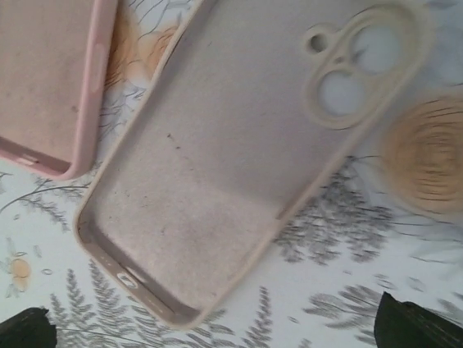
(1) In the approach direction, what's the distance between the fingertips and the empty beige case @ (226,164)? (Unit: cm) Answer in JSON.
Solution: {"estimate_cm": 6.7}
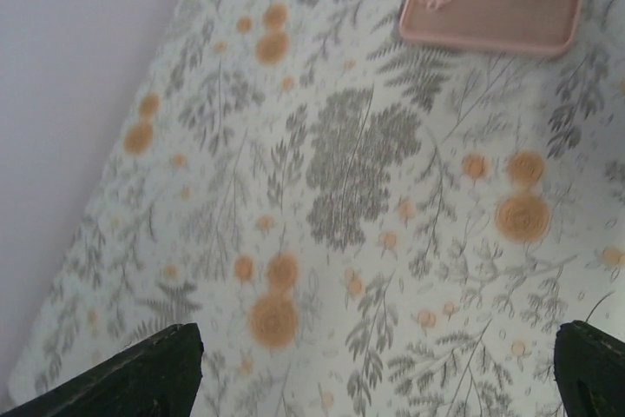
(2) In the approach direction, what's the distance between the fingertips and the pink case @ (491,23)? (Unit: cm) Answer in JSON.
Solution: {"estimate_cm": 30.5}
